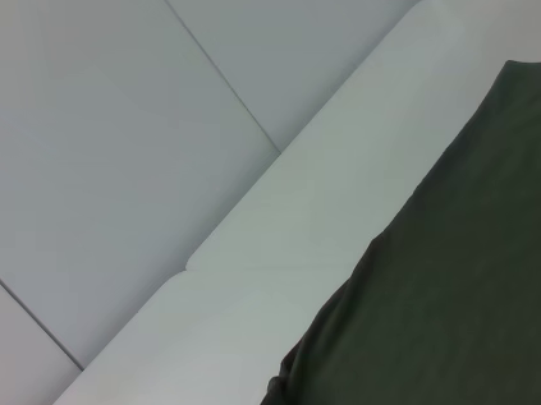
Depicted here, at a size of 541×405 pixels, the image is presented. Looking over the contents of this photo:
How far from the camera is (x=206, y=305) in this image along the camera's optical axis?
0.799 meters

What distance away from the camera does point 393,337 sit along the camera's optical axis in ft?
1.795

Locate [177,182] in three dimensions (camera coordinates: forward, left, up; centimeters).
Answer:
(97.1, 11.8, 2.6)

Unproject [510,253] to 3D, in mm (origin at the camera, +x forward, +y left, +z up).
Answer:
(541, -163, -34)

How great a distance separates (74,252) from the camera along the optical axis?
89.5 centimetres

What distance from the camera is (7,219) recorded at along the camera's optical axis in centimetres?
85.3

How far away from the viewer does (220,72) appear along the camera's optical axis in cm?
101.1

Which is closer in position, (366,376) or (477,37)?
(366,376)

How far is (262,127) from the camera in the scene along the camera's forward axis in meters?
1.047

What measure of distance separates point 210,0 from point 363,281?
521 mm

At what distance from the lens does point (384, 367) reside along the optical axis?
529 millimetres

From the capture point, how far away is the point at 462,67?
87.2 cm

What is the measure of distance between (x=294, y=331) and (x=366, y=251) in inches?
3.52

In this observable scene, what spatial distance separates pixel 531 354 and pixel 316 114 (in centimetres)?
65.4

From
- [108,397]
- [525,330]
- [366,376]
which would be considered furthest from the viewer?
[108,397]

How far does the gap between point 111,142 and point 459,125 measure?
1.340ft

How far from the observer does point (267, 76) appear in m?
1.051

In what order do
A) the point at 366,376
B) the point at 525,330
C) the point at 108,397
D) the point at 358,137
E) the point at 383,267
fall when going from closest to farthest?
the point at 525,330
the point at 366,376
the point at 383,267
the point at 108,397
the point at 358,137

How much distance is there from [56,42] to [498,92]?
0.492m

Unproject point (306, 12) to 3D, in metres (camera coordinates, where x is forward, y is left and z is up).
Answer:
(1.084, -0.050, 0.268)

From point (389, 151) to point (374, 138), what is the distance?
0.190 ft

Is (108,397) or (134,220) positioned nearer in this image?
(108,397)

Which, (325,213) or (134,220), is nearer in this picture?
(325,213)
